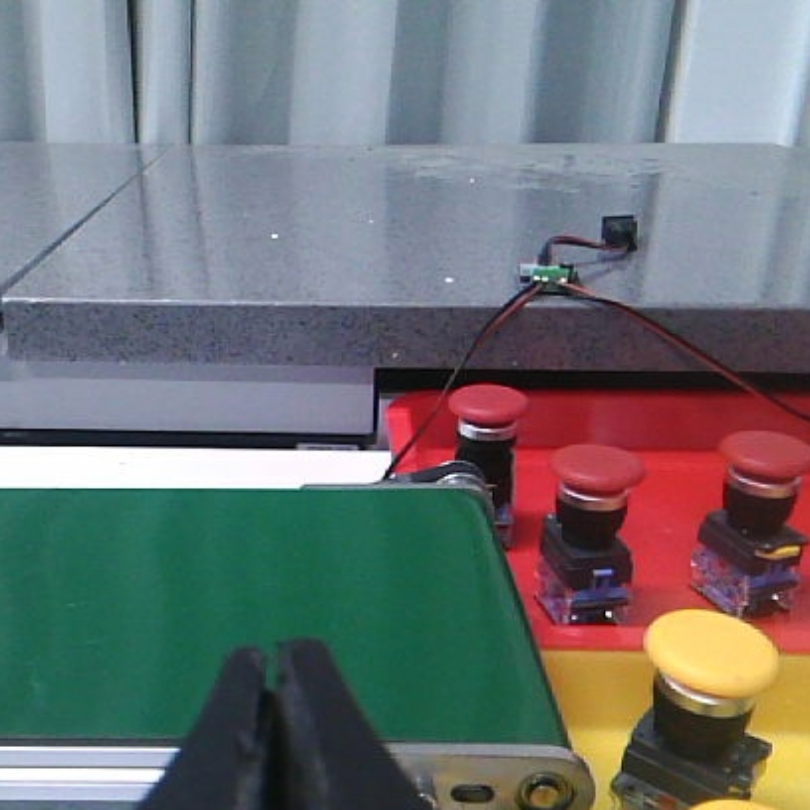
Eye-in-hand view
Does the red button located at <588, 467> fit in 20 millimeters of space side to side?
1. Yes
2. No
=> 2.
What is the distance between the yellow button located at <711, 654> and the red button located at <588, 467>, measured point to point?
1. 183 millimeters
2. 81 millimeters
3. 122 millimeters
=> 3.
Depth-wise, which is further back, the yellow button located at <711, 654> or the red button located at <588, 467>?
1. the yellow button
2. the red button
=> 2.
